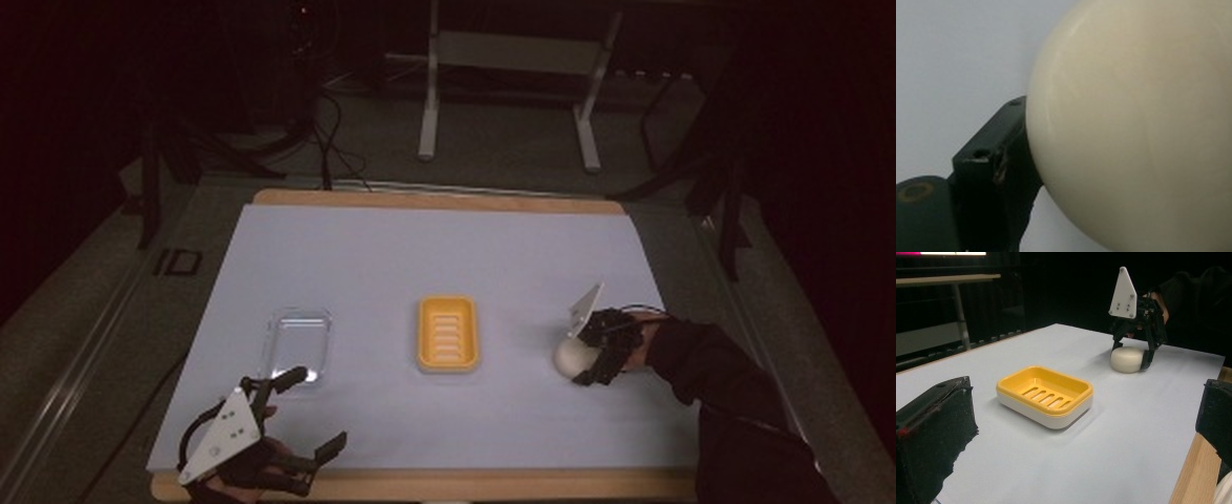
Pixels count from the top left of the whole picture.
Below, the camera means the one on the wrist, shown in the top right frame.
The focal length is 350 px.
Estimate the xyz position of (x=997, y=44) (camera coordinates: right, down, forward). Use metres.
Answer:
(-0.021, -0.026, 0.116)

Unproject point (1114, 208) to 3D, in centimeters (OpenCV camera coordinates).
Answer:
(0.9, 1.5, 6.4)

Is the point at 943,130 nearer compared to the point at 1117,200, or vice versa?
the point at 1117,200

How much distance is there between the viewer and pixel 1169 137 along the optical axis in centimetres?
5.9

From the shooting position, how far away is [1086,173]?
0.209 ft

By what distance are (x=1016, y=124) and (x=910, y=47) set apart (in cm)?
6.5

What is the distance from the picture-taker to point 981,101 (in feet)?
0.39

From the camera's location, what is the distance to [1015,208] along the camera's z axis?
72mm

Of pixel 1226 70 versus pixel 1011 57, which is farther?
pixel 1011 57

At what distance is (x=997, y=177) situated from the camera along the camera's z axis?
0.217 feet

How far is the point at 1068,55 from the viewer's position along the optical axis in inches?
2.52

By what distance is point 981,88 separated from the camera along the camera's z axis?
11.9 cm

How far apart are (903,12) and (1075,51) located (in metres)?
0.08

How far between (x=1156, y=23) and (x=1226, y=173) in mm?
29

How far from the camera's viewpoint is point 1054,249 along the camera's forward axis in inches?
4.77

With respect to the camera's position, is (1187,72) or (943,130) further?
(943,130)

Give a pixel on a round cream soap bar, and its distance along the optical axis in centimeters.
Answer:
(1176,114), 5.8 centimeters

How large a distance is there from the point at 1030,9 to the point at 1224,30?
71 mm
